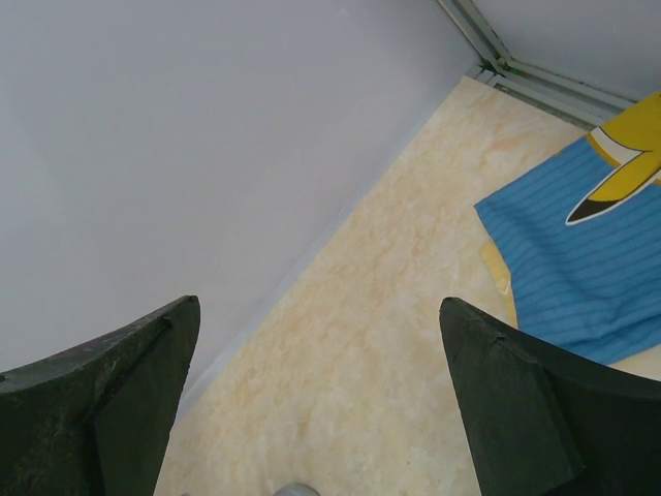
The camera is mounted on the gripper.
Prompt: What is the depth value of the surface at (149, 297)? Roughly is fine. Reply in plain English.
Response: 73 cm or so.

Prompt: What is the depth value of the surface at (279, 255)? Roughly is fine. Reply in plain English.
Response: 76 cm or so.

Prompt: What is the depth value of the surface at (130, 43)? Roughly is fine. Reply in plain English.
Response: 50 cm or so.

Prompt: What is the depth value of the surface at (183, 255)? Roughly is fine. Reply in plain English.
Response: 70 cm or so.

Prompt: What is the depth value of the surface at (277, 82)? Roughly is fine. Reply in plain English.
Response: 58 cm or so.

Prompt: What is the depth value of the surface at (153, 206)? Roughly is fine. Reply in plain English.
Response: 63 cm or so.

Prompt: Depth reading at the surface at (460, 149)? Roughly is fine. Reply in plain English.
Response: The camera is 58 cm from the surface at (460, 149).

